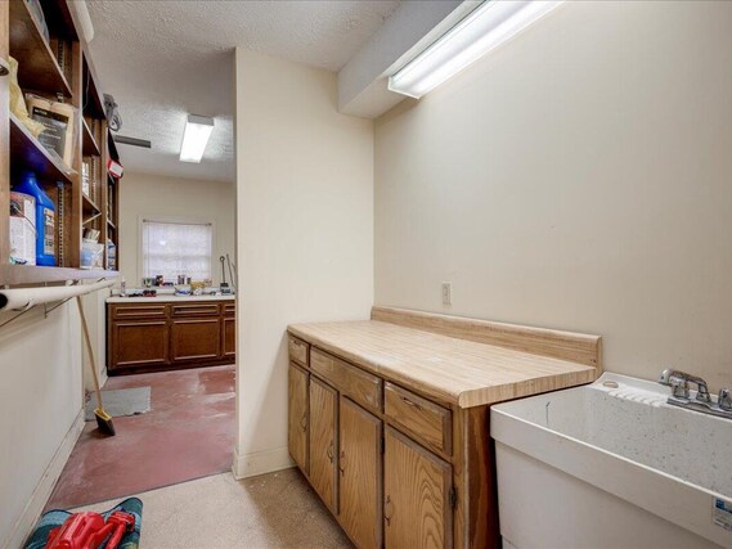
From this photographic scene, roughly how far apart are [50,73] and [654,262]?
2.36m

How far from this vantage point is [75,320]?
112 inches

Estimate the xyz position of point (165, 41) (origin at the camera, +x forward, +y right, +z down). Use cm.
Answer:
(210, -117, -136)

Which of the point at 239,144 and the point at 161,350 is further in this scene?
the point at 161,350

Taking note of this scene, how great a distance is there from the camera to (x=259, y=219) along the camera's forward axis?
2.21 meters

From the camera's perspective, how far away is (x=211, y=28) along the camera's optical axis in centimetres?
199

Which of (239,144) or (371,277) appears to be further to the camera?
(371,277)

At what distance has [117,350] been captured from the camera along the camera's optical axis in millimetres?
4094

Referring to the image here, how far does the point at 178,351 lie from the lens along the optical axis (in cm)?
441

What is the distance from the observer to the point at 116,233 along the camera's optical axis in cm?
410

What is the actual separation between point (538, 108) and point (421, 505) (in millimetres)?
1543

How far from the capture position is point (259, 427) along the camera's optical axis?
2224 millimetres

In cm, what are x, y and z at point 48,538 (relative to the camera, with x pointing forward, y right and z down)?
(148, -132, 110)

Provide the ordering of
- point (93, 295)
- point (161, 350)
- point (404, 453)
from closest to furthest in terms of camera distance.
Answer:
point (404, 453) < point (93, 295) < point (161, 350)

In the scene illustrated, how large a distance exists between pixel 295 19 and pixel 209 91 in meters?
1.11

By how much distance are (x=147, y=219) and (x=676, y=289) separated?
18.2ft

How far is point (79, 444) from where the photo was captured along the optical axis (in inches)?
99.7

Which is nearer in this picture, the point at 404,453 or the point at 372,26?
the point at 404,453

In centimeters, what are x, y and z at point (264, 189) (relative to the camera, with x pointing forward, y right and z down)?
(223, -62, -52)

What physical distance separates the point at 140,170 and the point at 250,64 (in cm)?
348

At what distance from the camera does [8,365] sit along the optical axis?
1.52m

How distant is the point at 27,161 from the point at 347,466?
171cm

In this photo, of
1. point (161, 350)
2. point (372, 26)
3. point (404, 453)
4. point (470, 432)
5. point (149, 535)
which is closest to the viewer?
point (470, 432)
